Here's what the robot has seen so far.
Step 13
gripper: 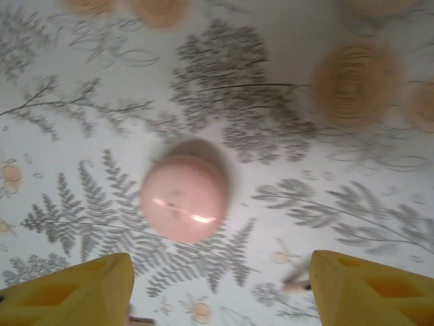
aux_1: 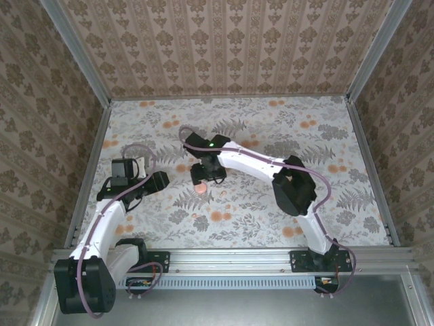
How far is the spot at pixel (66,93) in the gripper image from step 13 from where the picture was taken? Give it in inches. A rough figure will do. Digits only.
6
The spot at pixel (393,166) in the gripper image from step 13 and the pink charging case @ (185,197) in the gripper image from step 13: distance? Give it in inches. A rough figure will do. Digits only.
4
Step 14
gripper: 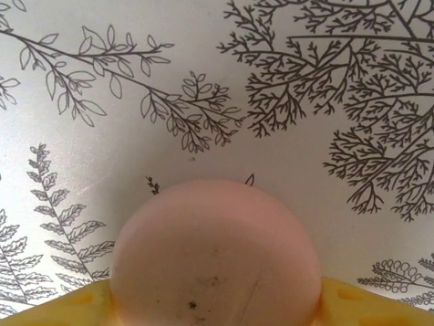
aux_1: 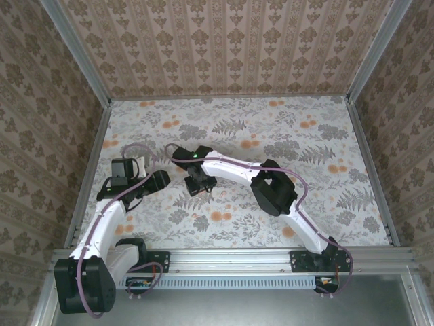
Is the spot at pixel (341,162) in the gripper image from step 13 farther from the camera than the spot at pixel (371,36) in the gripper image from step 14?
yep
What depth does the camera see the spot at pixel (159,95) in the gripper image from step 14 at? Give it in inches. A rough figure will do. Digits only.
3
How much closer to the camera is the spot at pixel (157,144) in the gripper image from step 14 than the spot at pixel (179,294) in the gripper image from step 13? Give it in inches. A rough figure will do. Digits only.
4
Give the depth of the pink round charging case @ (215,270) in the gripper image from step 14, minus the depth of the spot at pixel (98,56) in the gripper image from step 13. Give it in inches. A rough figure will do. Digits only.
-3
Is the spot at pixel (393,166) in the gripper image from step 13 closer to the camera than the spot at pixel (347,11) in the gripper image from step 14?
nope
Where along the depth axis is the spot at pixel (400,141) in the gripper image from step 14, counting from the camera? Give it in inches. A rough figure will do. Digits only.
3
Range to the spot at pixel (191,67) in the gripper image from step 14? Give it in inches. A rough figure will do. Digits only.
3
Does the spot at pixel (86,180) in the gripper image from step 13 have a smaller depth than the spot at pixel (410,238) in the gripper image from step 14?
nope
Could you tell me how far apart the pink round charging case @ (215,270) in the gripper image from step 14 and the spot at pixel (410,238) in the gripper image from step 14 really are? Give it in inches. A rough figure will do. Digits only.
2
